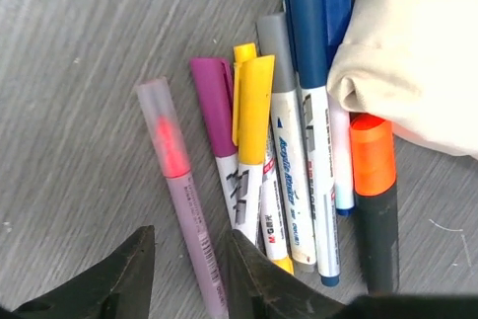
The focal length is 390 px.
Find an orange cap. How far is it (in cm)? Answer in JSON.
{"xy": [374, 158], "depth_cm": 17.0}
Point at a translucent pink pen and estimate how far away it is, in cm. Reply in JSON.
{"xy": [184, 196], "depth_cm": 16.3}
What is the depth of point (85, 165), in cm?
15.9
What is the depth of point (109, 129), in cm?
15.6
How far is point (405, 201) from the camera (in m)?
0.211
